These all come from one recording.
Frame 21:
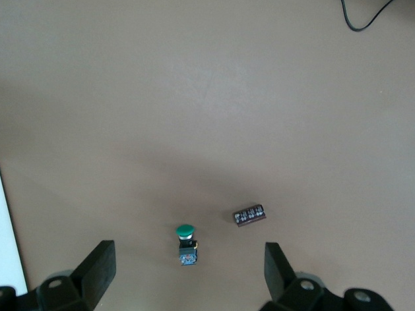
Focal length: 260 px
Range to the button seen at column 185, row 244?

21.0 in

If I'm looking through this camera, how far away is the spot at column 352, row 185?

20.9 in

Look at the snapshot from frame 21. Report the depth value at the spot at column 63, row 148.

21.4 in

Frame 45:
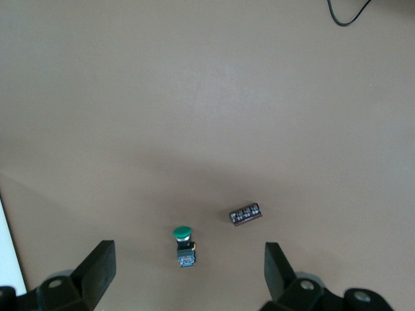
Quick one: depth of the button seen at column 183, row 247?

21.0 in

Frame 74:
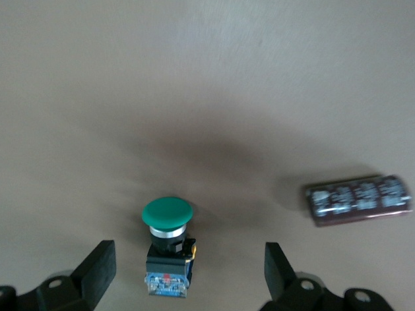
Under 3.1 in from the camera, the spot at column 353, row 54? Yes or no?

no

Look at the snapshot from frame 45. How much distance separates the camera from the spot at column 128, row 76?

20.5 in

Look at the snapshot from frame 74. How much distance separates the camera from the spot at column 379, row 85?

6.9 in

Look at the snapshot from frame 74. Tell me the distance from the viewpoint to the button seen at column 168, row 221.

7.4 in

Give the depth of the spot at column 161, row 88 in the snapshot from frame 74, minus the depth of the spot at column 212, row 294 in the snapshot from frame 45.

-15.1 in

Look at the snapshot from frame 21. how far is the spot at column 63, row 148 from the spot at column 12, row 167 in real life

4.8 in

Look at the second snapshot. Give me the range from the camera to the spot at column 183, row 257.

21.0 in

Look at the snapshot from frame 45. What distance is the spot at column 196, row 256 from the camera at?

22.2 in

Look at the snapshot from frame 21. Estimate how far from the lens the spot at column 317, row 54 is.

19.7 in

